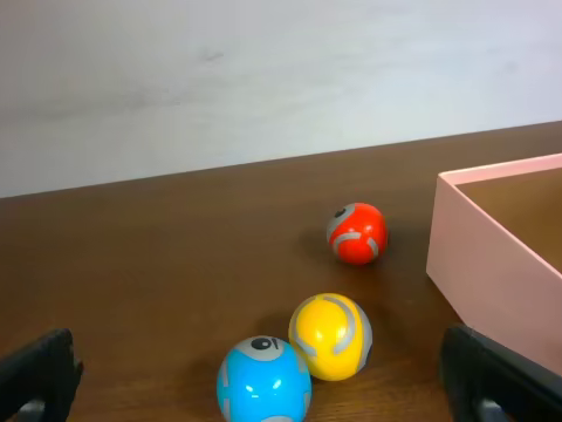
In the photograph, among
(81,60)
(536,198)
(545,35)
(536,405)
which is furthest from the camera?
(545,35)

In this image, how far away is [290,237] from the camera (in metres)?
0.434

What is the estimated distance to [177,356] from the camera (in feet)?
1.002

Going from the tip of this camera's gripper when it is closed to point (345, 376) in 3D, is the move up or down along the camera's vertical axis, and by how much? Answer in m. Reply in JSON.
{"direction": "down", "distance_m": 0.077}

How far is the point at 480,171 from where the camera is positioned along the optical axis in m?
0.312

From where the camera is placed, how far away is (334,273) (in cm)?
37.4

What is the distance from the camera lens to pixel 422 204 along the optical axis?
46.4 cm

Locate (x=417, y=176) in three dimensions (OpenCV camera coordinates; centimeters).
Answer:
(18.5, -4.7, 52.6)

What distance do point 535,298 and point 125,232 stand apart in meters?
0.430

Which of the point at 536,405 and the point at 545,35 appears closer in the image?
the point at 536,405

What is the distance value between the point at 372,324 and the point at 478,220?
0.116 meters

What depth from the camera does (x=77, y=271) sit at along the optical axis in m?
0.418

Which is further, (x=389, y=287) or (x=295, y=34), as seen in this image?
(x=295, y=34)

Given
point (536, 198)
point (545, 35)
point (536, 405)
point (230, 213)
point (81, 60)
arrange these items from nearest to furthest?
point (536, 405) < point (536, 198) < point (230, 213) < point (81, 60) < point (545, 35)

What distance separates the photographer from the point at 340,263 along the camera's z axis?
38.7 centimetres

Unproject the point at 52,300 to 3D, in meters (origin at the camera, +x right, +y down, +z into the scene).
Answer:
(-0.238, 0.093, 0.381)

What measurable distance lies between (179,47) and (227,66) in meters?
0.072

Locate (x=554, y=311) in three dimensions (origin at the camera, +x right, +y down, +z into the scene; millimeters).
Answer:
(151, 55, 215)

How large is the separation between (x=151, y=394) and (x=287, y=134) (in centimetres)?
43.0

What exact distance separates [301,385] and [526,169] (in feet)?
0.810

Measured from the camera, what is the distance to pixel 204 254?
0.422 meters

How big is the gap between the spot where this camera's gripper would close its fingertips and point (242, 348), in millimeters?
151

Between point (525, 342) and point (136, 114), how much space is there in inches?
21.43

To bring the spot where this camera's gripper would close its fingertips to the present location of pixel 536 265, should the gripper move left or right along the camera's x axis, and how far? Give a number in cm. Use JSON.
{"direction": "right", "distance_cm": 15.2}

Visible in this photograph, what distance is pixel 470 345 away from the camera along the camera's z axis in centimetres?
8.5

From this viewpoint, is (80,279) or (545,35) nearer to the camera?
(80,279)

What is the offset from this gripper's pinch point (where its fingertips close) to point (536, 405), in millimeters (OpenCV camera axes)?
(49, -1, -29)
